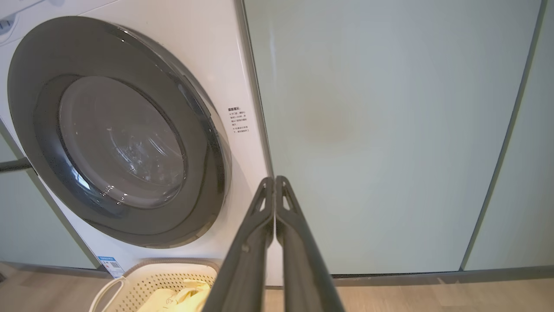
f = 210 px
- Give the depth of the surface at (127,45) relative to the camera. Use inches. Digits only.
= 12.2
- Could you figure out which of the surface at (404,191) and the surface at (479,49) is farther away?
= surface at (404,191)
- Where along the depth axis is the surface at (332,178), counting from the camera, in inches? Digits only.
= 15.9
